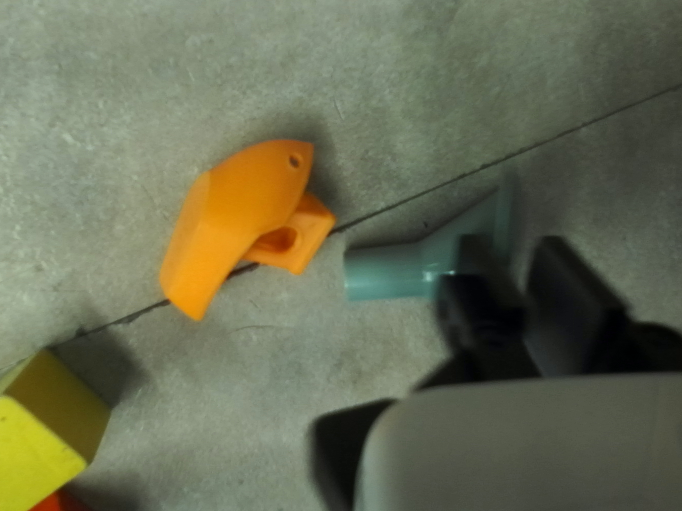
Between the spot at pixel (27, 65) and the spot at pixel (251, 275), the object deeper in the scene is the spot at pixel (251, 275).
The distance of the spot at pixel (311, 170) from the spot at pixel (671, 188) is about 15.2 centimeters.
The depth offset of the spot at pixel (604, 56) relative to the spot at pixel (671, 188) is -3.2 centimeters.
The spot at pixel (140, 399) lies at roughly 18.1 centimeters from the camera.
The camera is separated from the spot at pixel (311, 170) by 17.5 centimeters.
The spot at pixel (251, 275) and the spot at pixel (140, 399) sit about 5.9 centimeters from each other.
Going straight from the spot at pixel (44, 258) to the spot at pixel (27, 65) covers 5.5 centimeters.
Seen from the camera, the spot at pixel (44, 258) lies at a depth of 15.4 centimeters.
